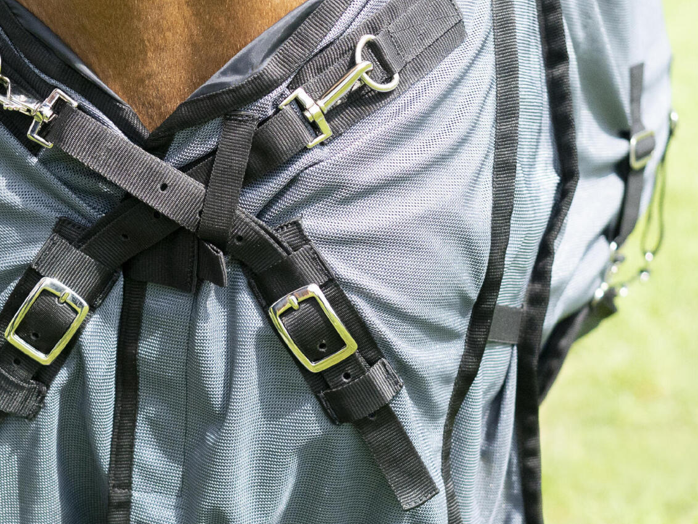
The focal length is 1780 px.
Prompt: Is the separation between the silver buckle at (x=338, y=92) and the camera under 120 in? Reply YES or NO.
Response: YES

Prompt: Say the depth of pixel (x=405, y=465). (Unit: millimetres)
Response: That's 1255 mm.

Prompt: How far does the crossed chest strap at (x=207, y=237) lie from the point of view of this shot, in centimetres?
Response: I'd estimate 122.3 cm.

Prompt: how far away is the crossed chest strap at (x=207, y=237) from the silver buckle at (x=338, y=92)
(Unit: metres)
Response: Just about 0.132 m.

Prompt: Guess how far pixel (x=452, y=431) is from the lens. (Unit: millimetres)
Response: About 1306 mm from the camera.

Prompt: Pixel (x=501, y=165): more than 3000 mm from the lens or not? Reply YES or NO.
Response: NO

